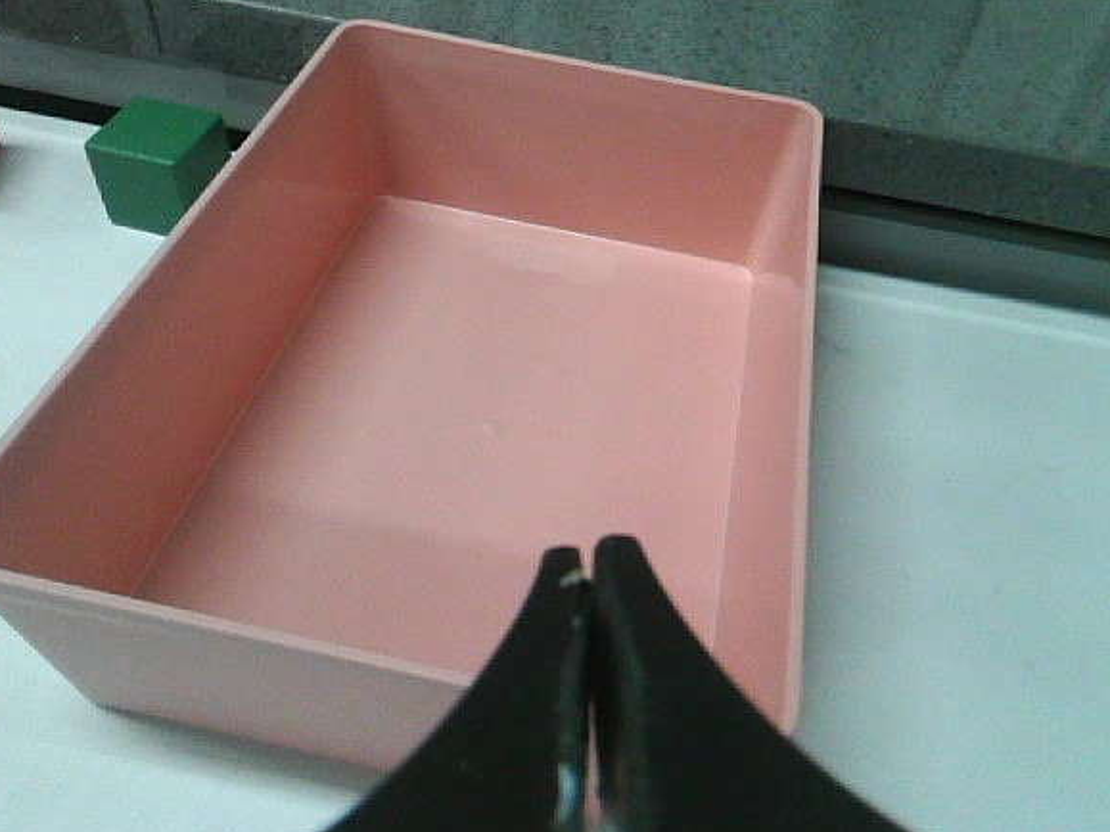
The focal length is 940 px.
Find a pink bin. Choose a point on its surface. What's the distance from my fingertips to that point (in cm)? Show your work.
Where the fingertips would meet: pixel (608, 616), depth ≈ 11.7 cm
Pink bin: pixel (208, 315), depth ≈ 37.7 cm
Forward = object depth − fingertip depth = 37.7 − 11.7 = 26.0 cm
Right of the fingertips ≈ -15.2 cm
Down from the fingertips ≈ -4.9 cm
Distance = √(forward² + right² + down²) = √(26.0² + (-15.2)² + (-4.9)²) = 30.5 cm
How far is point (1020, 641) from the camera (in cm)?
38.5
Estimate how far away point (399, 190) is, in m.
0.531
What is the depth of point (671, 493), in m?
0.415
